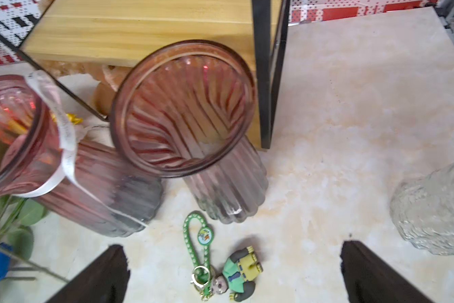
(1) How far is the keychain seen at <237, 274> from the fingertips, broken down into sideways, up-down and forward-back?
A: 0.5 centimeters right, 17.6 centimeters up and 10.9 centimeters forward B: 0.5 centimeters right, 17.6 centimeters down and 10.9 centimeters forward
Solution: B
